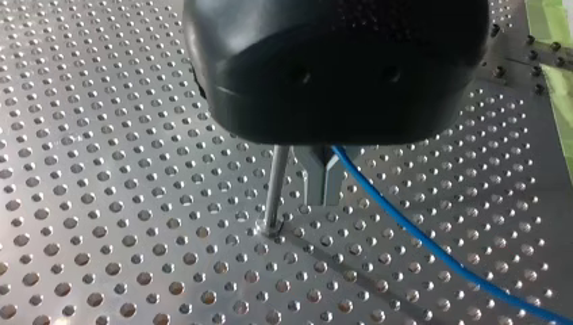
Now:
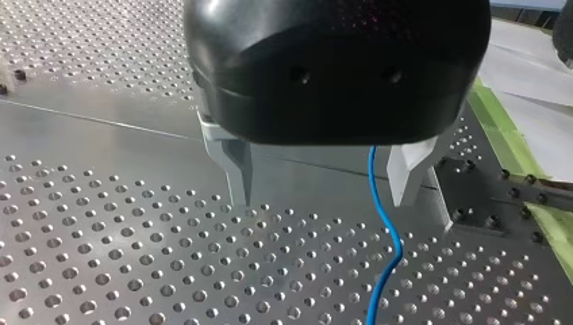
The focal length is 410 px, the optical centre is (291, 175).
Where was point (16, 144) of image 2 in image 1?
out of view
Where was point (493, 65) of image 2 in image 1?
out of view
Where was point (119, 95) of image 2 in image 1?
out of view
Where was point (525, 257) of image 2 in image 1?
[520, 102]
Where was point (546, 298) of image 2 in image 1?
[527, 130]
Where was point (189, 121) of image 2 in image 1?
out of view
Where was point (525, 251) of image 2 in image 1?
[522, 97]
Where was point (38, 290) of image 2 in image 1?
[135, 74]
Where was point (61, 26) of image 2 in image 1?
out of view
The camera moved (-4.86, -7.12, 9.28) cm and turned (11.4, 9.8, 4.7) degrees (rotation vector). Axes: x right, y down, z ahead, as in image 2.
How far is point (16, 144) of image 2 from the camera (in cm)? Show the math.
In image 1: out of view, so can't triangulate
Estimated depth ≈ 33.0 cm
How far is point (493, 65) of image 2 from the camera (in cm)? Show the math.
In image 1: out of view, so can't triangulate
Estimated depth ≈ 70.6 cm
